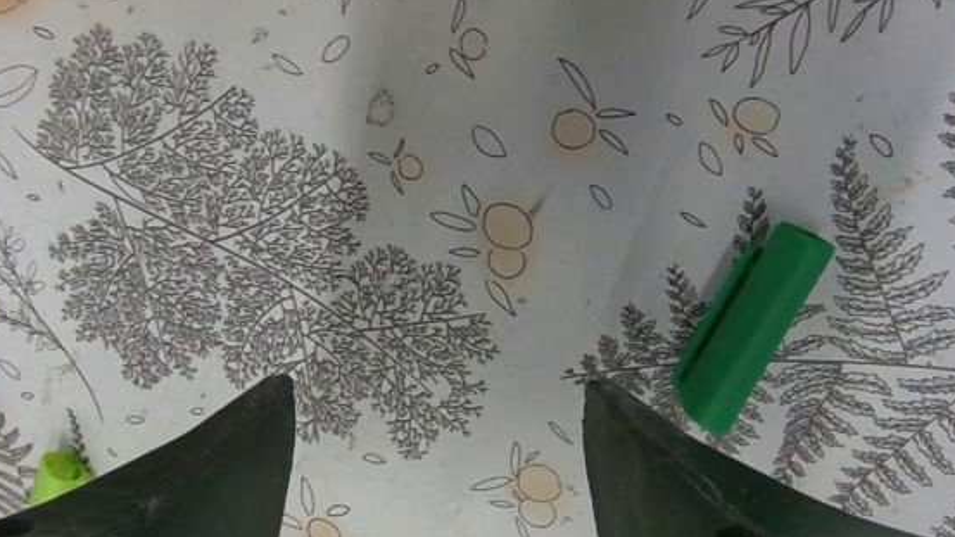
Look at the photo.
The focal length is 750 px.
vertically in the picture, does the dark green pen cap located at column 743, row 328 go down or up to reach the lime green cap located at column 56, row 468? Answer in JSON.
=> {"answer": "down"}
Is the dark green pen cap located at column 743, row 328 on the right-hand or left-hand side of the lime green cap located at column 56, row 468 in this picture? Answer in JSON.
=> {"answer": "right"}
would the lime green cap located at column 56, row 468 travel farther from the camera or closer to it on its way to the dark green pen cap located at column 743, row 328? Answer in JSON.
=> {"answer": "closer"}
Is the dark green pen cap located at column 743, row 328 too wide to fit between the fingers when they open to 30 millimeters? Answer in JSON.
=> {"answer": false}
